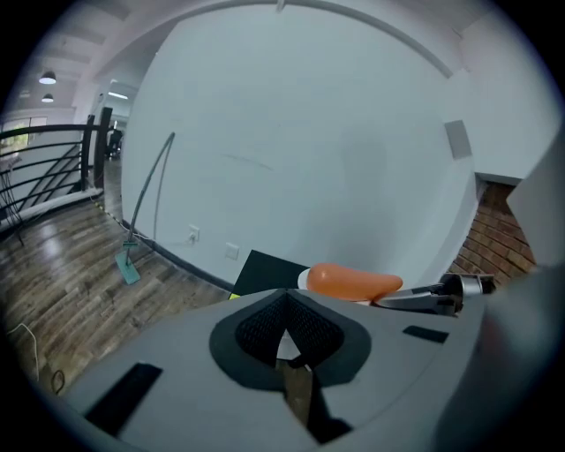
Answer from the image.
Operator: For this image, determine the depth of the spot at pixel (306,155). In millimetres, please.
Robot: 544
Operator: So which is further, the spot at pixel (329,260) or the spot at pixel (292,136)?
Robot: spot at pixel (329,260)
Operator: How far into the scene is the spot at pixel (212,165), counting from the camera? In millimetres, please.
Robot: 602
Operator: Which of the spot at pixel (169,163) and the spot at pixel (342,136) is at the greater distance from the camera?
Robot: spot at pixel (169,163)
